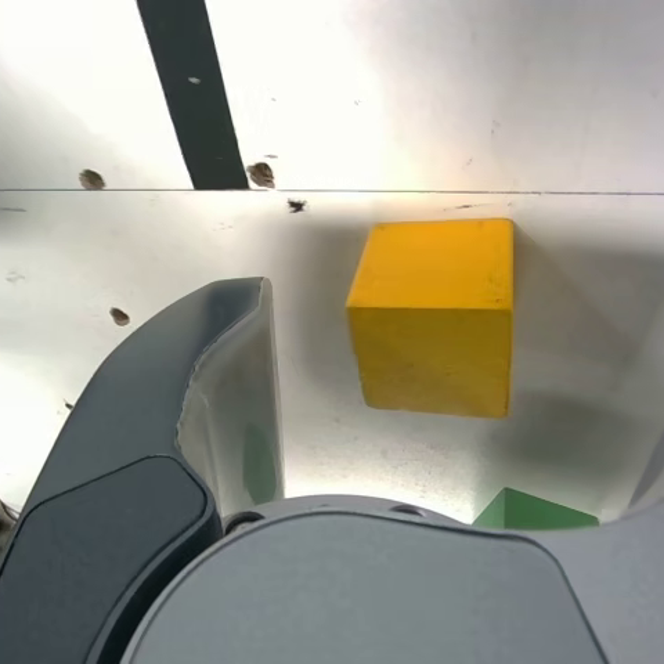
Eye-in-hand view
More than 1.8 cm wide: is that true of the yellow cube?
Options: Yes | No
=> Yes
